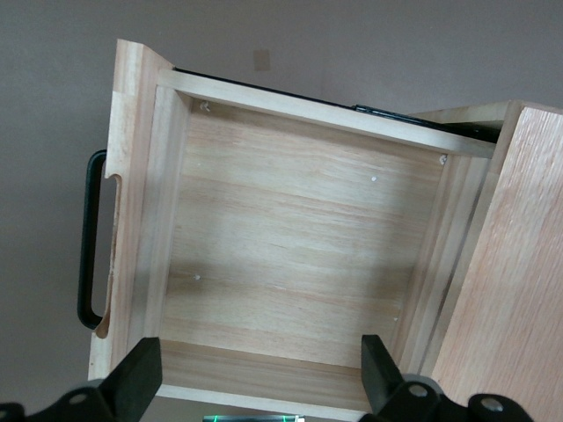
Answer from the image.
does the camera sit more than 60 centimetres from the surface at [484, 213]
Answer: No.
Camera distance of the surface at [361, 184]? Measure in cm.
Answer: Roughly 34.9 centimetres.
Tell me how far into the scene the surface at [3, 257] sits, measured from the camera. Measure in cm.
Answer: Roughly 56.2 centimetres.
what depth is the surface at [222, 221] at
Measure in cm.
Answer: Roughly 35.1 centimetres.
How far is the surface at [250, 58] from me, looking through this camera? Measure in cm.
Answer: Roughly 51.1 centimetres.
